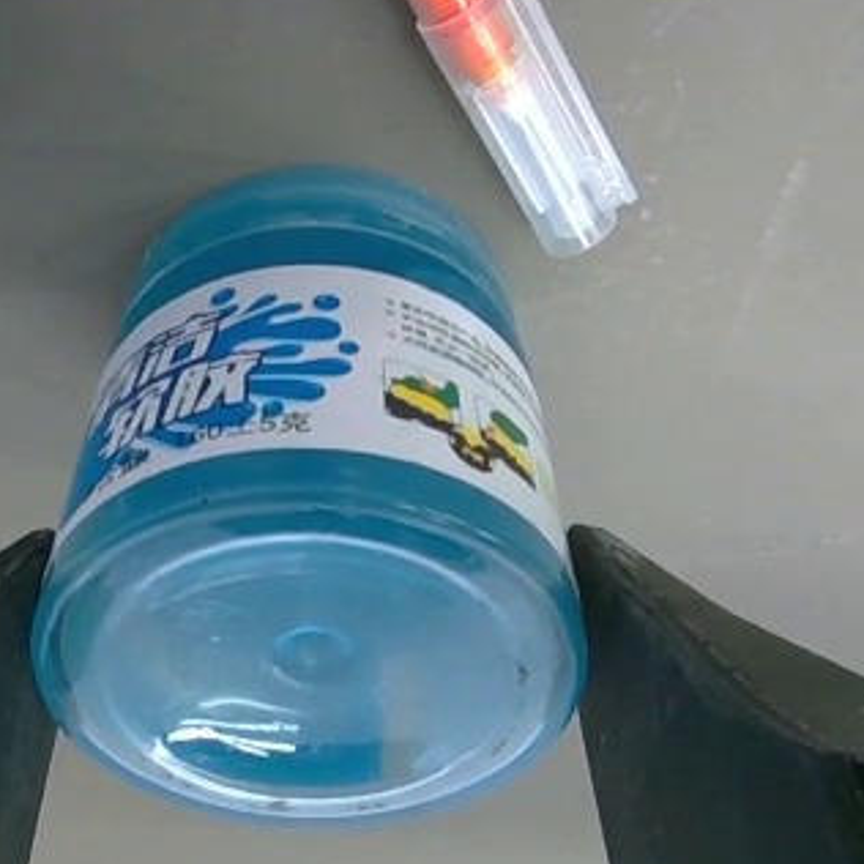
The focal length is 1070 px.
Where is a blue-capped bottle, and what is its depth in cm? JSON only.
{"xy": [310, 611], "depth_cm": 11.4}
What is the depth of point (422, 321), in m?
0.130
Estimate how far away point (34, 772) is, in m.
0.129
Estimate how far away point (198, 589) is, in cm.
11.2
